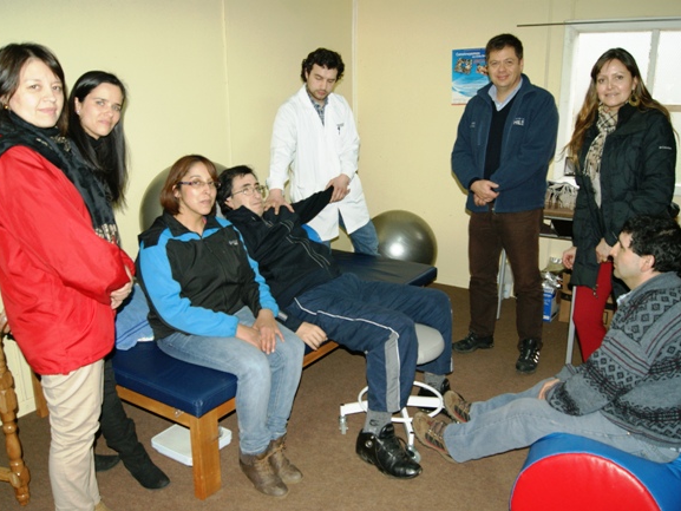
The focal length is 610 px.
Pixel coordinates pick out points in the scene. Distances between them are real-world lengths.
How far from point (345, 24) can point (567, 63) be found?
169cm

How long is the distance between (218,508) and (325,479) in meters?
0.42

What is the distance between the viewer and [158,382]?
220 centimetres

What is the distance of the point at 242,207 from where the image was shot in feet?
8.75

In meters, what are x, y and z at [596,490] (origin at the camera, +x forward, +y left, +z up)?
(1.81, -0.76, -0.69)

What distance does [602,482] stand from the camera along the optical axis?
180 cm

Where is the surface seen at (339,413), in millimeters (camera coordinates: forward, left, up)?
(2854, 6, -739)

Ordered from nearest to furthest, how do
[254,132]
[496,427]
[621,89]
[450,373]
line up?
1. [496,427]
2. [621,89]
3. [450,373]
4. [254,132]

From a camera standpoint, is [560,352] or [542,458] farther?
[560,352]

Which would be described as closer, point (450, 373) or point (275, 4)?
point (450, 373)

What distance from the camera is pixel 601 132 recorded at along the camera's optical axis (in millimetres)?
2705

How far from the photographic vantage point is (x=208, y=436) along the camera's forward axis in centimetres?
218

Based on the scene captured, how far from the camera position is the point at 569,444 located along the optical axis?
6.18 ft

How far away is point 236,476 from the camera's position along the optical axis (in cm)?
238

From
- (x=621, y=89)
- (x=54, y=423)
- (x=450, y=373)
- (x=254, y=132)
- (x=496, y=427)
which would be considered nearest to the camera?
(x=54, y=423)

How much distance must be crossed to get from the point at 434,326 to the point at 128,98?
1967mm

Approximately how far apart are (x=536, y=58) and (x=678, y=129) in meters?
1.02

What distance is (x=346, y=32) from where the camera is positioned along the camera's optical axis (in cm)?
477

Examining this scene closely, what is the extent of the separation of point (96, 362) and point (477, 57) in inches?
138

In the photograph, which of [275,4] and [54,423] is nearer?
[54,423]

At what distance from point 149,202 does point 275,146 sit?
29.1 inches

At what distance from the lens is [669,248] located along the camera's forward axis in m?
1.87

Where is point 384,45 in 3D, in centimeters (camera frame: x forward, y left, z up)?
(474, -34, 163)
